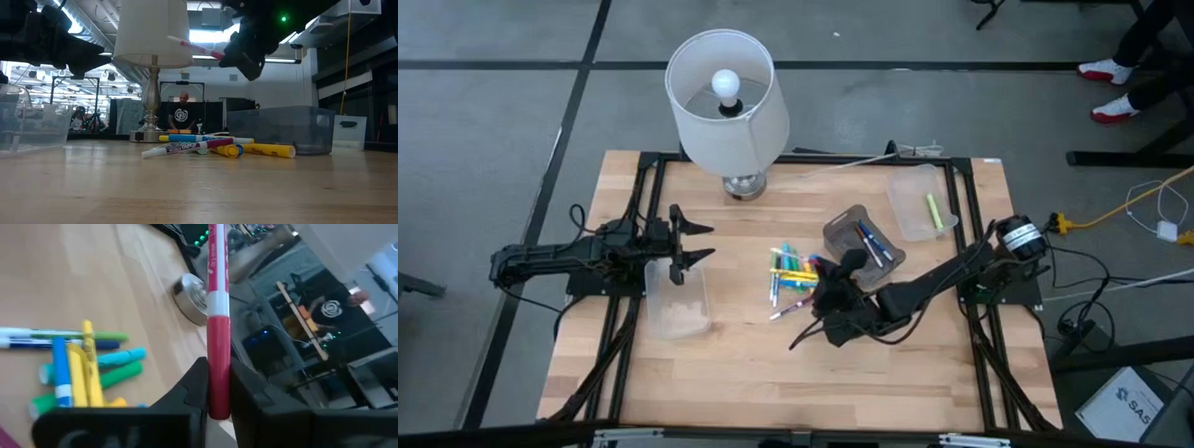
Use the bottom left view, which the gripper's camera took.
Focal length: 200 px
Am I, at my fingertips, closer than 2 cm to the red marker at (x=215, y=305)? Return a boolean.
false
